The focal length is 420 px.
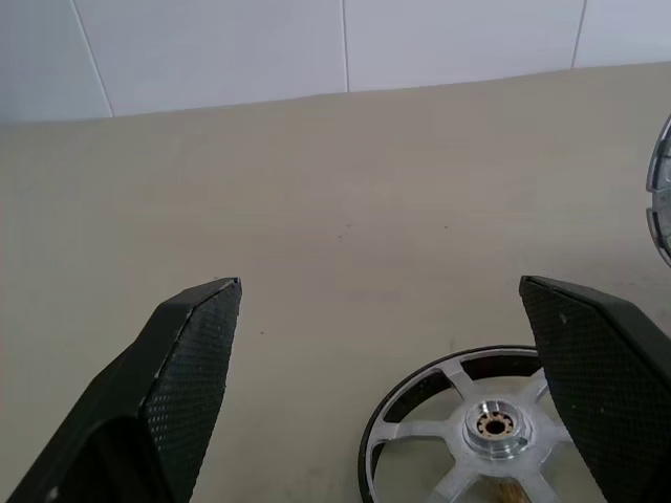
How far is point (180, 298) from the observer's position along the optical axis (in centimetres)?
8.0

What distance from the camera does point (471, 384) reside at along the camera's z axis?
14.4 centimetres

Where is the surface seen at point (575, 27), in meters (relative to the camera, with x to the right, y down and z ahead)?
(0.334, -0.322, 0.572)

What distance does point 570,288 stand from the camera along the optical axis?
8.4 centimetres

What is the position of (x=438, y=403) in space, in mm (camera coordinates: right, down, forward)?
(39, 58, 160)

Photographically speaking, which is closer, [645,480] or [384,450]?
[645,480]

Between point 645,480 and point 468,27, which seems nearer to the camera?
point 645,480

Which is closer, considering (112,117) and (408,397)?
(408,397)

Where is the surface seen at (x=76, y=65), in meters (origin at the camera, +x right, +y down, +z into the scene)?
(-0.396, -0.287, 0.611)

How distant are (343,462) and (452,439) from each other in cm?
4.3

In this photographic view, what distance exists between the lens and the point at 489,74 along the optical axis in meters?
0.599

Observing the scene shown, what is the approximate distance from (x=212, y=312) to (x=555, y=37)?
26.70 inches

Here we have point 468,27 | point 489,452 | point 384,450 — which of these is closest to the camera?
point 489,452

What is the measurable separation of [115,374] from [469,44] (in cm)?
64.6

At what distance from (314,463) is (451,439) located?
51mm

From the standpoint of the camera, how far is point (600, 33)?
0.577 meters

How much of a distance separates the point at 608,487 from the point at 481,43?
2.077ft

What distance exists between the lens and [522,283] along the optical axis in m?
0.100

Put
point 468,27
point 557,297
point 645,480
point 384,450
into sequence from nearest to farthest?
1. point 645,480
2. point 557,297
3. point 384,450
4. point 468,27

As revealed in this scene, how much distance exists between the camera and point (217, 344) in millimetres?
85

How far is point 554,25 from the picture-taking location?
57.0 cm

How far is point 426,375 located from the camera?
0.158 meters

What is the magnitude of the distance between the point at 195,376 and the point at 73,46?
0.721 m
